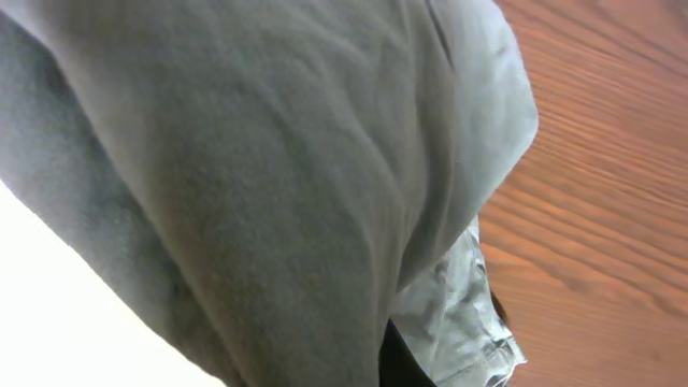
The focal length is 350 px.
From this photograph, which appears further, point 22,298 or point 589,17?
point 589,17

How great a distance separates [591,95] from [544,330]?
0.19m

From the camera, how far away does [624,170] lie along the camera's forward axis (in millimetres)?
278

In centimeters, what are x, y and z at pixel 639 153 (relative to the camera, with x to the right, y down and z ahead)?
(23.8, -3.3, 28.0)

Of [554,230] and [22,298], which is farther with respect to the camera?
[554,230]

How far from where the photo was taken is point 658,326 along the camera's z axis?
0.28 m

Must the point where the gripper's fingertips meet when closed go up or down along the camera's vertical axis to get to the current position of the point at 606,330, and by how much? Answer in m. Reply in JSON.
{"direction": "down", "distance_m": 0.075}

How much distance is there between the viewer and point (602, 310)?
27.4 centimetres

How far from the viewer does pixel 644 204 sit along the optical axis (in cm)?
28.0

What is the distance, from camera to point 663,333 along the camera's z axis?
0.922ft

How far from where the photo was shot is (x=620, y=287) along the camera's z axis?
27.7 cm

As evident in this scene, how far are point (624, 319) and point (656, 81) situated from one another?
0.643ft

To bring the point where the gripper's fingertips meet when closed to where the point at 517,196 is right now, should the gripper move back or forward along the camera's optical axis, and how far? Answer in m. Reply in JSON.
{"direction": "forward", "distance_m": 0.171}

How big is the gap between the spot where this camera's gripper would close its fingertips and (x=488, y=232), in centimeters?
20.0

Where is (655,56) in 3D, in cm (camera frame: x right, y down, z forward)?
(25.3, -11.3, 28.3)

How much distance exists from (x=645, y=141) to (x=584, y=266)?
0.12m

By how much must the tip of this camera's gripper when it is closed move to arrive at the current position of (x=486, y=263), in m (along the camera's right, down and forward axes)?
(0.107, 0.019, 0.167)

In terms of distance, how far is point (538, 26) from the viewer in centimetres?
27.0

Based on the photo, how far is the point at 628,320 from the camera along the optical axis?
0.28 m

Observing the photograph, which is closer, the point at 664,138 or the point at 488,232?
the point at 488,232

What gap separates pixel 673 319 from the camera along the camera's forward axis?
0.925 feet

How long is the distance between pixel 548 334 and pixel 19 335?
0.37 meters

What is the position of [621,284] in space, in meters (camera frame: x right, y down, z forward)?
(0.221, 0.072, 0.277)
